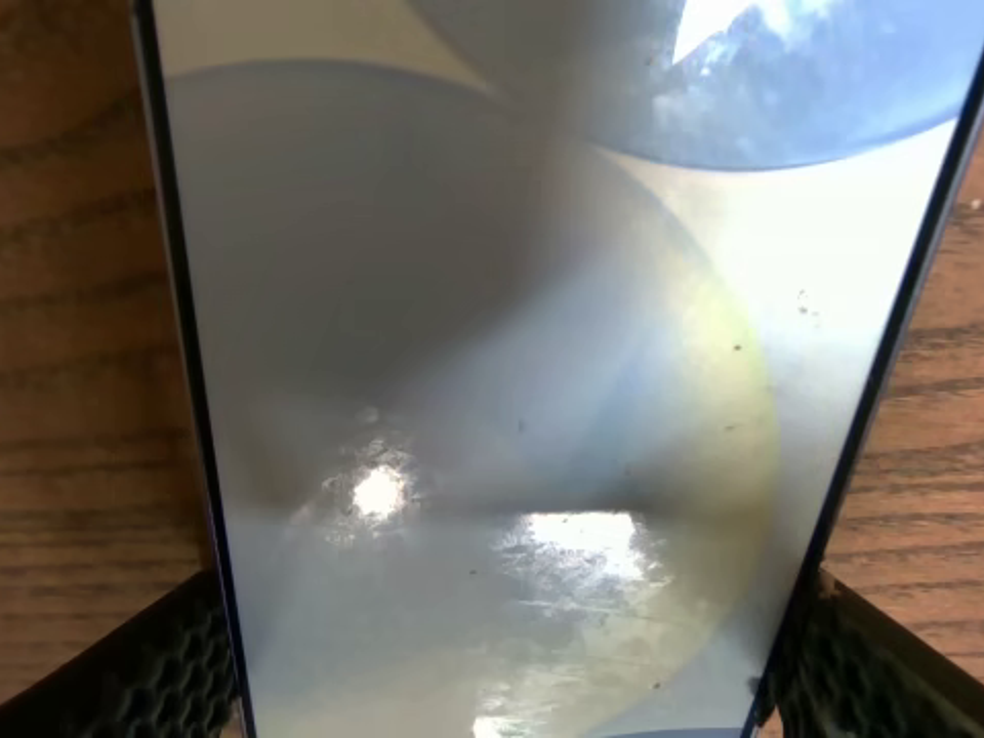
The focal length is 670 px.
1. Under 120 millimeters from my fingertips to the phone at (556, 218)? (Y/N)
Y
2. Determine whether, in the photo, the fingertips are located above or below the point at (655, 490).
below
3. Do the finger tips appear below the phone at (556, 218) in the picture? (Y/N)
Y
